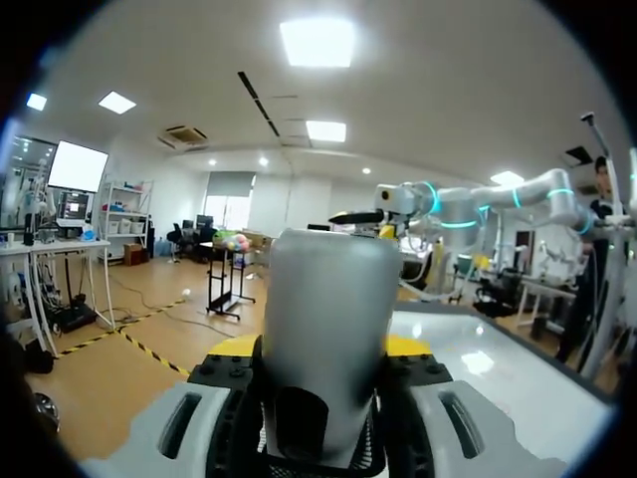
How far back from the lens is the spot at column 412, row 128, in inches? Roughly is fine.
That's 98 in.
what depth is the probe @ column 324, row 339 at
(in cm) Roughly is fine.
It's roughly 7 cm from the lens.
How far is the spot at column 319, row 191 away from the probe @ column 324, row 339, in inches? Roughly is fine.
It's about 199 in.
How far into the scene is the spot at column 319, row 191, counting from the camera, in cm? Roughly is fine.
Estimated at 495 cm.
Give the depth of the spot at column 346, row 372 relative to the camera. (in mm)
Its depth is about 67 mm.
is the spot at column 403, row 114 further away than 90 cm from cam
Yes.
